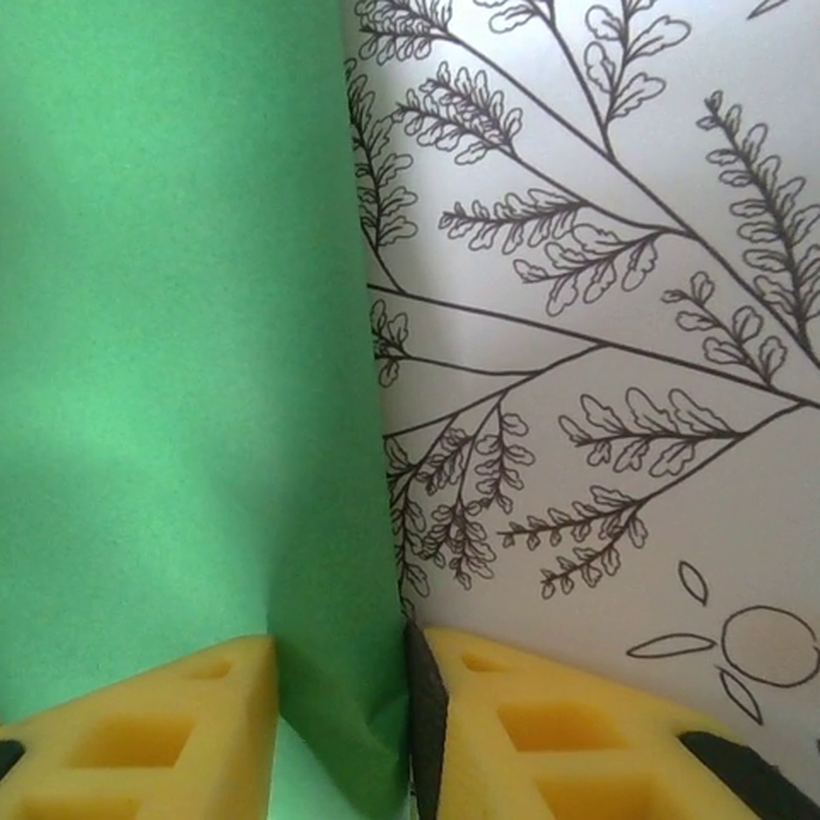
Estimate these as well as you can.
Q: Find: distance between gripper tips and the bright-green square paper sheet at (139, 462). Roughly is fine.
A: I'd put it at 4 cm.
